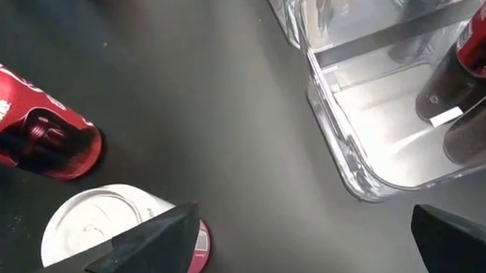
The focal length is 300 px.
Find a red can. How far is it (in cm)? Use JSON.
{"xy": [36, 136], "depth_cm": 23.3}
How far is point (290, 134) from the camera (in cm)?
30.3
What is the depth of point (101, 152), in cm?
31.1
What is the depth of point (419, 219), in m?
0.103
